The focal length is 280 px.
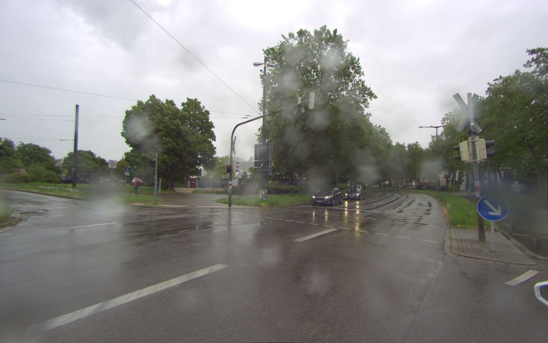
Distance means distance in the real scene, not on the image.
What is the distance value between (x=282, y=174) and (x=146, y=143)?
25376 millimetres

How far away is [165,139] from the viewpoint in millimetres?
34628

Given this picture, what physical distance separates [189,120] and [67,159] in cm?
4849

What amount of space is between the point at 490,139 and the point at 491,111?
27.6 ft

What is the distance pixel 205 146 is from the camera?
36761mm

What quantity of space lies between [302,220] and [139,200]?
13564 mm

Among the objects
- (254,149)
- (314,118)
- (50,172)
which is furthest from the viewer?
(50,172)

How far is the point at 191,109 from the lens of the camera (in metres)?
42.4

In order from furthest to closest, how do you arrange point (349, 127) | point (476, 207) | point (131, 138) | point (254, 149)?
1. point (131, 138)
2. point (349, 127)
3. point (254, 149)
4. point (476, 207)

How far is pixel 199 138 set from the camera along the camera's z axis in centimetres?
3724

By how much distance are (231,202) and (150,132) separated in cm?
2040

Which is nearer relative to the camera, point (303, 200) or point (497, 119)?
point (303, 200)

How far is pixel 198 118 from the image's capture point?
1563 inches

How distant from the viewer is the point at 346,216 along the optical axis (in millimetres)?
13600

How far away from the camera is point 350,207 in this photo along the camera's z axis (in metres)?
18.8

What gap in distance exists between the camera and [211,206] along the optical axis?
58.7ft

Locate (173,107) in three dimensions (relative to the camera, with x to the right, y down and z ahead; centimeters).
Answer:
(-1334, -819, 3660)

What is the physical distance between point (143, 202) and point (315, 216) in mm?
12511

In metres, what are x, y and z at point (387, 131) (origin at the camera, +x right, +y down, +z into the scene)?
(27.08, -9.88, 68.60)

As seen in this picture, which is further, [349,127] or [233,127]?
[349,127]

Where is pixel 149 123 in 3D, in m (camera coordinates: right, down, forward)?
(-15.77, -6.02, 34.94)

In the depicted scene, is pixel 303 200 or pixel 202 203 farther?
pixel 303 200

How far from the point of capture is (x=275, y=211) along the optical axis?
21.1 metres
